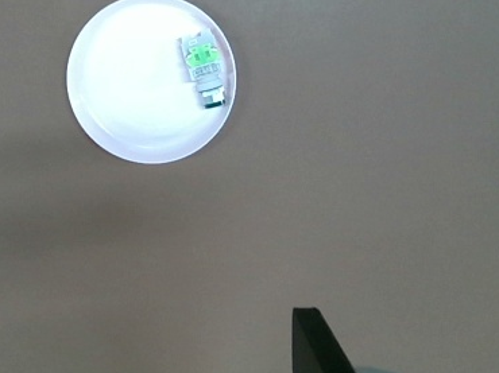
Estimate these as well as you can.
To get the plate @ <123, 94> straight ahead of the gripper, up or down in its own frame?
It's up.
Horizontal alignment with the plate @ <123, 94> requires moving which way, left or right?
The plate @ <123, 94>? left.
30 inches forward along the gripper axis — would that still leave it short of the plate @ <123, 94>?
no
